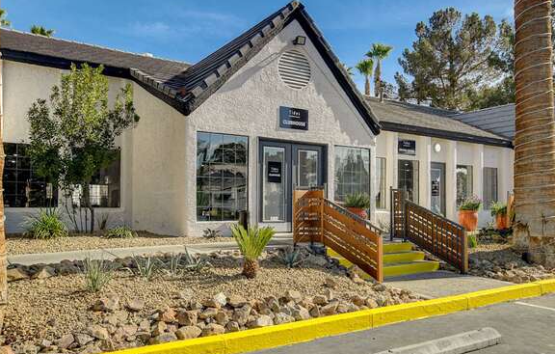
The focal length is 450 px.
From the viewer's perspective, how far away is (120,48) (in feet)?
52.8

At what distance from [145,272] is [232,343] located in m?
2.16

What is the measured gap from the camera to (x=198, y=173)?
37.4ft

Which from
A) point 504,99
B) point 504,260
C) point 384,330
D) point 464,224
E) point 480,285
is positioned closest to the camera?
point 384,330

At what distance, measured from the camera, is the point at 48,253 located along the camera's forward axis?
8.35 m

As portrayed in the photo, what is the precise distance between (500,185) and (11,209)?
764 inches

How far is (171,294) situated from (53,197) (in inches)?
306

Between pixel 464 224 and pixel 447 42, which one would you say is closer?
pixel 464 224

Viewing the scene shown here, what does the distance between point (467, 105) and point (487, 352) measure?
112 ft

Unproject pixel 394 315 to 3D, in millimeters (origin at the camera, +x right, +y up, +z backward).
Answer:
(1624, -1924, -6267)

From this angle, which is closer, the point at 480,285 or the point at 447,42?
the point at 480,285

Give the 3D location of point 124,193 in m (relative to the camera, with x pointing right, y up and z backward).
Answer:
(-4.44, -0.48, -13.23)

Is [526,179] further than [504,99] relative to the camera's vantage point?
No

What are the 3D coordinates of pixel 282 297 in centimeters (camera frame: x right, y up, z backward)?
(7, -166, -625)

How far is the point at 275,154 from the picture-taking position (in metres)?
12.6

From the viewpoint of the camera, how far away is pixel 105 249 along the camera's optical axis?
28.8 feet

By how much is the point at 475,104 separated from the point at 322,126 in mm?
26721

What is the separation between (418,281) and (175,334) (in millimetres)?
5250

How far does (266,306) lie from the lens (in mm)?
5851

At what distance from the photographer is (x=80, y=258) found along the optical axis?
303 inches

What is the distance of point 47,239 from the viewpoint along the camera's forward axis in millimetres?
9913

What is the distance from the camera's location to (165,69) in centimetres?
1454

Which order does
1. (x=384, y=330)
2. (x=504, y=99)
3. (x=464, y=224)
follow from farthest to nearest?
(x=504, y=99), (x=464, y=224), (x=384, y=330)
